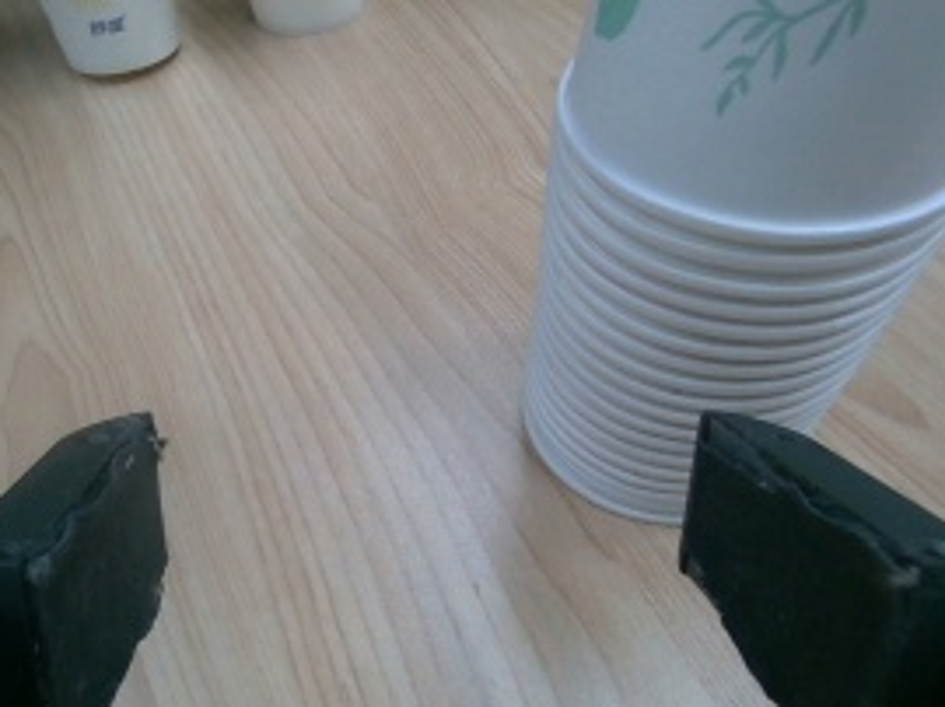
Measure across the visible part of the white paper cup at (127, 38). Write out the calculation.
Actual size ≈ 5.1 cm
Opposite edges: (57, 38), (176, 38)
Apparent size = 176 - 57 = 119 px
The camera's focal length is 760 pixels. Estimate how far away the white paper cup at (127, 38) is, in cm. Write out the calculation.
Distance = focal length · actual size / apparent size = 760 · 5.1 / 119 = 32.6 cm
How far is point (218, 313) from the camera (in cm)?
25.1
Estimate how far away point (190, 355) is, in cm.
24.2
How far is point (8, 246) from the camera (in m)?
0.28
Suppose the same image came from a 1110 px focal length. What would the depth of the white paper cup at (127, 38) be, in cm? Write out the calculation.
Distance = focal length · actual size / apparent size = 1110 · 5.1 / 119 = 47.6 cm
